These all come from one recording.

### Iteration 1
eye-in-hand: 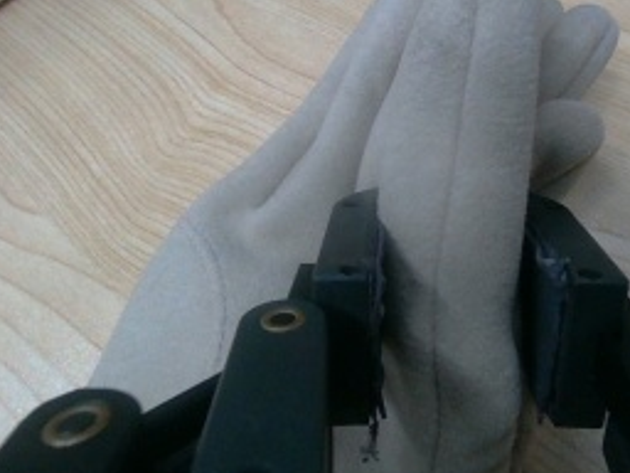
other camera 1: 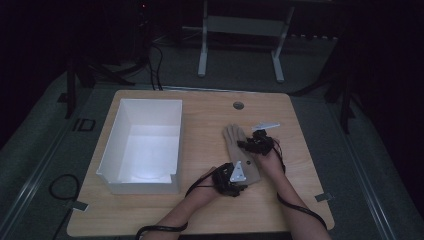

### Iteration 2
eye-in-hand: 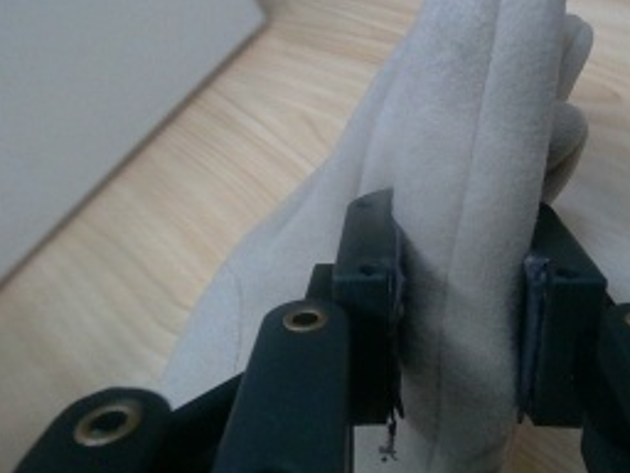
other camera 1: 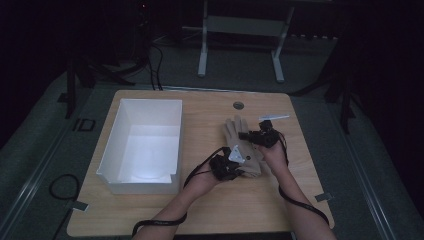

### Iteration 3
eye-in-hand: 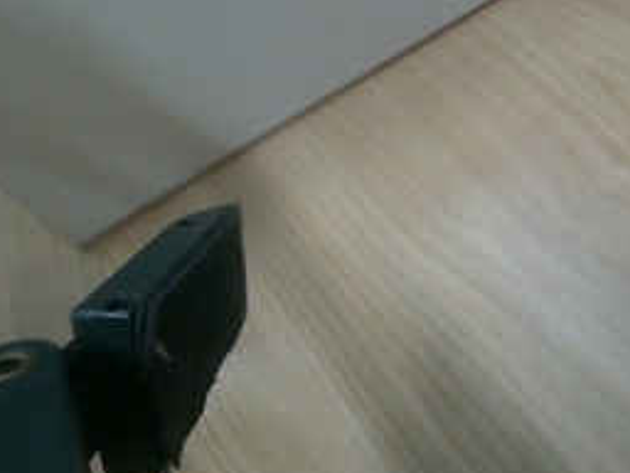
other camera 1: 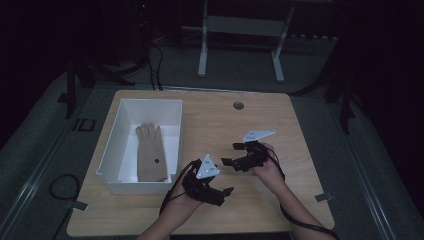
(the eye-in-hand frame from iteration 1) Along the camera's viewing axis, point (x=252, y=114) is 6.5 inches out.
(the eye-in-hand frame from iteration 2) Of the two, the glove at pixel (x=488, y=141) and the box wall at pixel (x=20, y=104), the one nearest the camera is the glove.
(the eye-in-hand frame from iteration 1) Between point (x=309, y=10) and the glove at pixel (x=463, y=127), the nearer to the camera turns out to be the glove at pixel (x=463, y=127).
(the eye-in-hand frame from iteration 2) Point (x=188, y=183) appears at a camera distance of 10.3 inches.
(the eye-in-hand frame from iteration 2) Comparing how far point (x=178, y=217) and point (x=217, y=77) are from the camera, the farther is point (x=217, y=77).
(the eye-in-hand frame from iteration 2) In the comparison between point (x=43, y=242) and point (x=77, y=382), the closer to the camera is point (x=77, y=382).
